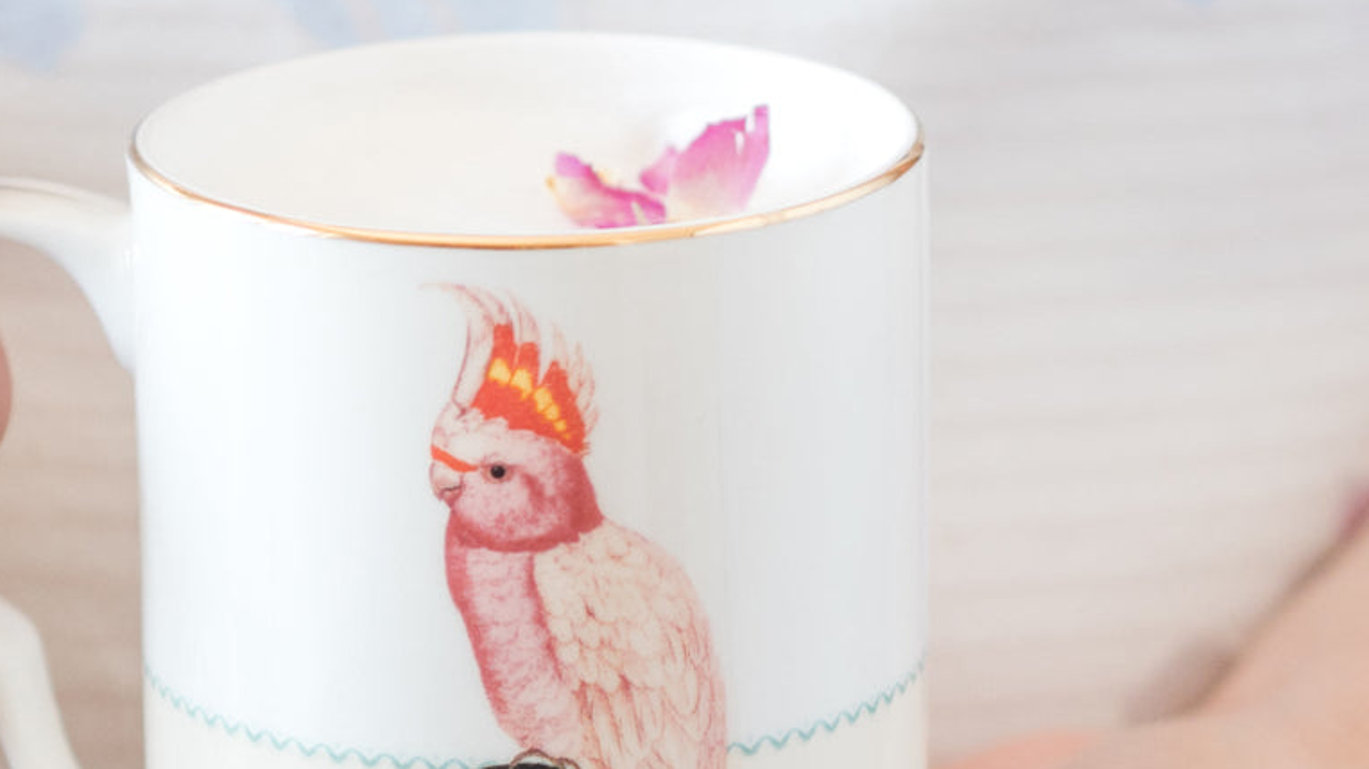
Q1. Taking the gold rim on mug located at <540, 239> as the reference, how far behind it is the spot at pixel <1113, 454> in depth (inches)? Round it.
A1. About 5 in.

Q2. Which is the more faraway one, the spot at pixel <878, 492> or the spot at pixel <1070, 282>?
A2. It's the spot at pixel <1070, 282>.

Q3. Find the distance between the mug located at <500, 599> and the camera. Measure in inches. Round it.
A3. 12 in.

Q4. Checking: how far is the spot at pixel <167, 404> from my camera right now (inches)? Round it.
A4. Looks like 12 in.

Q5. Measure the spot at pixel <167, 404> to the spot at pixel <878, 492>, straight line. Measure in inches. Round it.
A5. Roughly 3 in in a straight line.

